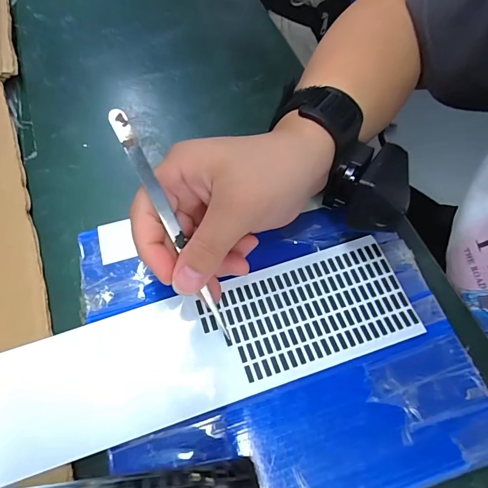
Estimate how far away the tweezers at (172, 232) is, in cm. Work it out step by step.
Opposite edges: (113, 109), (228, 340)
True size across the view ≈ 13.9 cm
Size in pixels = √((228 - 113)² + (340 - 109)²) = 258 px
Focal length ≈ 350 px
Depth = focal length · true size / size in pixels = 350 · 13.9 / 258 = 18.9 cm
